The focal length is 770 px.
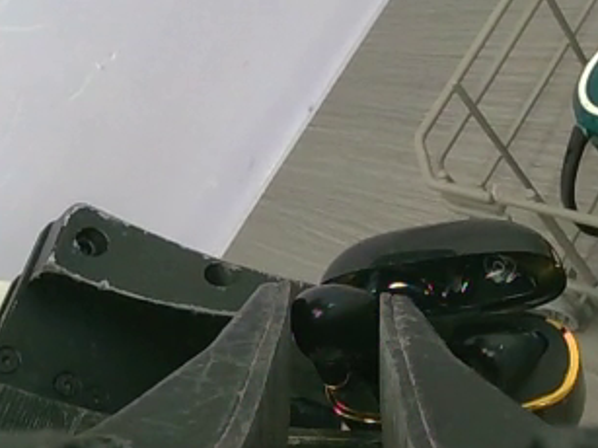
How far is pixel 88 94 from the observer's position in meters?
0.676

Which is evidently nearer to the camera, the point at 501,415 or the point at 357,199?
the point at 501,415

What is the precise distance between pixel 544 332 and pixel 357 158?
1.699 ft

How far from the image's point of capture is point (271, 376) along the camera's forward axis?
11.4cm

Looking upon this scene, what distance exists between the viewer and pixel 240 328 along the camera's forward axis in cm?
12.3

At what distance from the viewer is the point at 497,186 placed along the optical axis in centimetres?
55.3

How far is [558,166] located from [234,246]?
1.000 feet

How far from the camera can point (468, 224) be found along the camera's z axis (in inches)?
6.31

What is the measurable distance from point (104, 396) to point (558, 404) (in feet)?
0.340

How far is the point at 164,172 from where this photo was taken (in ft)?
2.420

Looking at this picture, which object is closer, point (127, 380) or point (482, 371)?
point (482, 371)

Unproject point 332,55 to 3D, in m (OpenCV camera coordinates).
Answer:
(0.037, -0.185, 0.839)

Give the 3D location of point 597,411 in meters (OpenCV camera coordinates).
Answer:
(0.167, 0.106, 0.417)

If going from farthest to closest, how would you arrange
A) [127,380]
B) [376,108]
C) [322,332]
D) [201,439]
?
[376,108], [127,380], [322,332], [201,439]

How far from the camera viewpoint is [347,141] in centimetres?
68.9

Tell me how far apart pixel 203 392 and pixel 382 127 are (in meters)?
0.589

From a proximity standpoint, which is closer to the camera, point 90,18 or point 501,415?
point 501,415

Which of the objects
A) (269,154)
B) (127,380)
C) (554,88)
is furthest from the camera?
(269,154)

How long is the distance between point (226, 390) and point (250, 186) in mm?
710

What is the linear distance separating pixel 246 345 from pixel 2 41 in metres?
0.584

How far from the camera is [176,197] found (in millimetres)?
752

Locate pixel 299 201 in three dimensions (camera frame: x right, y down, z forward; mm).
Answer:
(1, -20, 682)

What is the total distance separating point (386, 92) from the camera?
69.0 centimetres
